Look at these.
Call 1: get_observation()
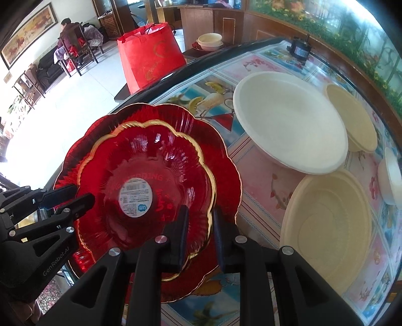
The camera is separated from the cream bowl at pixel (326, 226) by 13.6 cm.
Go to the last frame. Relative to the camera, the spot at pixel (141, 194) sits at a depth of 15.8 cm.
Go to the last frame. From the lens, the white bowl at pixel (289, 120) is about 19.3 cm away.
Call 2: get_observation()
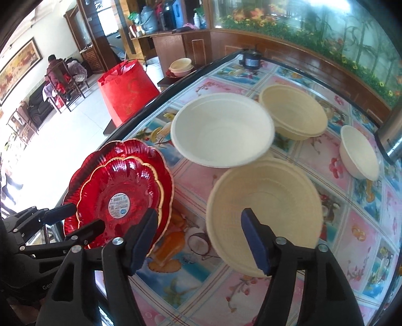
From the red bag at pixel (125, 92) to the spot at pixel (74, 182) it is 43.6 cm.
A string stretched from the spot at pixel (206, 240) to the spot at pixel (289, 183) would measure 13.5 cm.
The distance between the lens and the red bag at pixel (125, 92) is 49.6 cm.
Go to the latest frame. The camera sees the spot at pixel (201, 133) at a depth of 27.1 cm.
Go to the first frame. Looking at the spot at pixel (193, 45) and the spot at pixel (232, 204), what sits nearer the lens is the spot at pixel (232, 204).
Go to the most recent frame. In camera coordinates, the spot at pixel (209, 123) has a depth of 27.4 cm.
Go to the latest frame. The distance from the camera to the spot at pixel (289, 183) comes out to 18.3 cm.
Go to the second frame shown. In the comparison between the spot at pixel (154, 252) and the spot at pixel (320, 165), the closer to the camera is the spot at pixel (154, 252).
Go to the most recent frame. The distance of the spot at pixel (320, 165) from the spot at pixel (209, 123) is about 22.2 cm.
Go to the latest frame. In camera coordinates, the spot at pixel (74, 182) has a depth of 20.7 cm.
